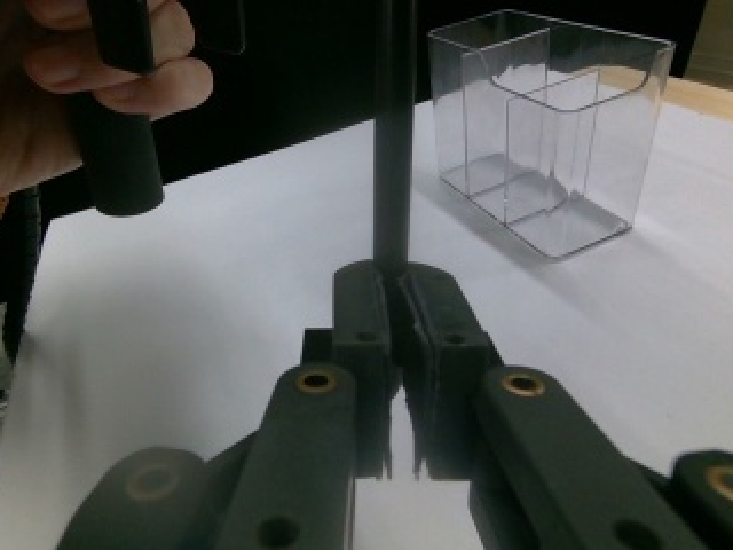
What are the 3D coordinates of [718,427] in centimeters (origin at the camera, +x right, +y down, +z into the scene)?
(13.0, 5.7, 18.9)

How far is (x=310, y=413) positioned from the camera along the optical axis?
6.2 cm

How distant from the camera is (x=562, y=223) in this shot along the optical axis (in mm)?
265

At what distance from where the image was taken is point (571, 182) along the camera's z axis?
0.250 meters

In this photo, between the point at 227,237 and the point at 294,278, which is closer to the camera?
the point at 294,278

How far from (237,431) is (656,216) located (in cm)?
25.9

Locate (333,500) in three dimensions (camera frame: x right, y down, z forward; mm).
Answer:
(-3, 22, 49)

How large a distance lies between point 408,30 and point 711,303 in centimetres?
22.8

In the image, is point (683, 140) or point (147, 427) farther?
point (683, 140)

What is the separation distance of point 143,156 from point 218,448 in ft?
0.412

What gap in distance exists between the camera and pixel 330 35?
0.712m

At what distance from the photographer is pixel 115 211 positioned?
0.568 ft

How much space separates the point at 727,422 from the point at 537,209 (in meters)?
0.125

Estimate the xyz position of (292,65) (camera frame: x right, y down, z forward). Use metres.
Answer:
(-0.107, -0.301, 0.707)

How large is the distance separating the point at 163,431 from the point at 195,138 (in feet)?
1.865

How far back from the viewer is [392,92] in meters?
0.078

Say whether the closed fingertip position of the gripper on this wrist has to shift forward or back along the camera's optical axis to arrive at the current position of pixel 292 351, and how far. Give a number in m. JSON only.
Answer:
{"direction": "forward", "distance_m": 0.140}

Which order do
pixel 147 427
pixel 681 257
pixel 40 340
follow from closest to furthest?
pixel 147 427 < pixel 681 257 < pixel 40 340

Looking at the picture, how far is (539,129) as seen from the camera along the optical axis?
0.239 metres

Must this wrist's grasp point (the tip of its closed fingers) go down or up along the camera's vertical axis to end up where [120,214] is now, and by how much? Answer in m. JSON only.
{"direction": "up", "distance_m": 0.028}

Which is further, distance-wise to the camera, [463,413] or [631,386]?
[631,386]

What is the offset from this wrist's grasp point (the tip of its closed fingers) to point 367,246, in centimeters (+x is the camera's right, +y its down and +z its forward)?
(-0.3, -2.5, 20.4)

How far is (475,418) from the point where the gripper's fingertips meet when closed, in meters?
0.042

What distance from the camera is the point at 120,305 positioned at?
0.308 meters

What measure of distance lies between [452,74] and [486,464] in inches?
10.54

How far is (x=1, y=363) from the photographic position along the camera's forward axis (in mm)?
1374

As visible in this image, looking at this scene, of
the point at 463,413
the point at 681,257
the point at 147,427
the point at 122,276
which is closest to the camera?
the point at 463,413
